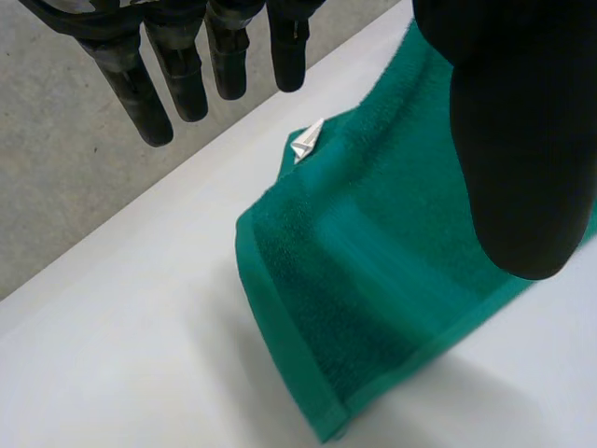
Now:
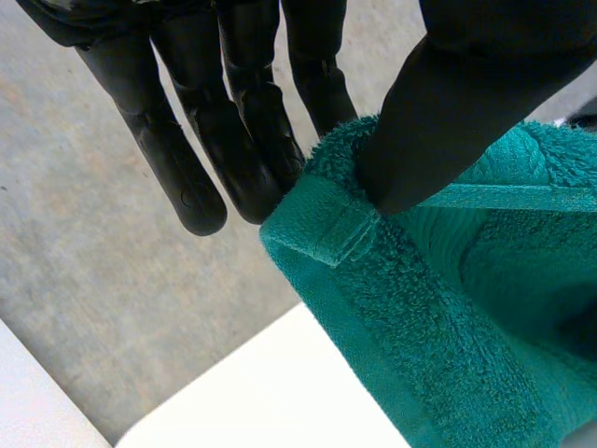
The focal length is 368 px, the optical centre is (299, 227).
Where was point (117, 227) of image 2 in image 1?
out of view
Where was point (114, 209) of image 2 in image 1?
out of view
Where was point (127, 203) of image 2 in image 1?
out of view
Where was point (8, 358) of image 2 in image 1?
out of view
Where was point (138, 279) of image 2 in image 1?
out of view
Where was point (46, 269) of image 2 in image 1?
out of view
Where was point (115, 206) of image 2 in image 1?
out of view
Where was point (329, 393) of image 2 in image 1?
[196, 236]
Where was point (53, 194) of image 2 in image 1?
out of view
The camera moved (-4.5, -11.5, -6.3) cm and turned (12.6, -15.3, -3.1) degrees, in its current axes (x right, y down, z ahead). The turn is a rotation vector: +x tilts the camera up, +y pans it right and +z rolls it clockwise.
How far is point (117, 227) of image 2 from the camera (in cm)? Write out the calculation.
Same point in image 1: out of view, so can't triangulate
Estimated depth: about 65.6 cm
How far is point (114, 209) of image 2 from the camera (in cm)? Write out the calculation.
Same point in image 1: out of view, so can't triangulate
Estimated depth: about 65.3 cm
